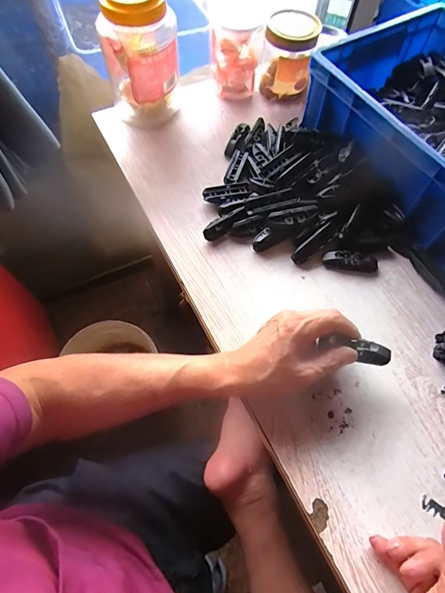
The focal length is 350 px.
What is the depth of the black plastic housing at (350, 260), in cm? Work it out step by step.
Opposite edges: (321, 259), (378, 264)
Physical size ≈ 7.5 cm
Size in pixels = √((378 - 321)² + (264 - 259)²) = 57 px
Depth = focal length · physical size / size in pixels = 350 · 7.5 / 57 = 46.1 cm
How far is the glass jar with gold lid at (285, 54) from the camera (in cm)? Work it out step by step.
Opposite edges: (298, 10), (275, 101)
Physical size ≈ 15.7 cm
Size in pixels = √((298 - 275)² + (101 - 10)²) = 94 px
Depth = focal length · physical size / size in pixels = 350 · 15.7 / 94 = 58.5 cm
